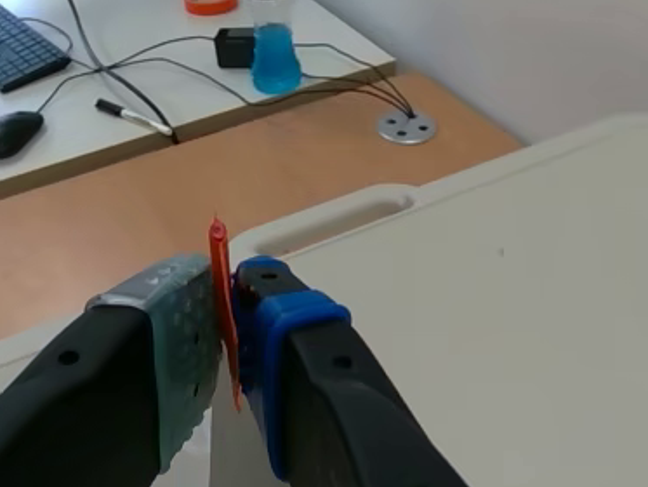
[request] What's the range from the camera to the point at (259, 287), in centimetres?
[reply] The camera is 11.5 cm from the point at (259, 287).
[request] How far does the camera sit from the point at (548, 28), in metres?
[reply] About 0.744 m from the camera.
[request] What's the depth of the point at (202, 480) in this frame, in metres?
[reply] I'd say 0.287 m.
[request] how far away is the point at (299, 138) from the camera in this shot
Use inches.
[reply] About 34.3 in from the camera.
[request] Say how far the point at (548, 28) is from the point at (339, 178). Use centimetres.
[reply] Close to 27.6 cm.
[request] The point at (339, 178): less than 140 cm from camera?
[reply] yes
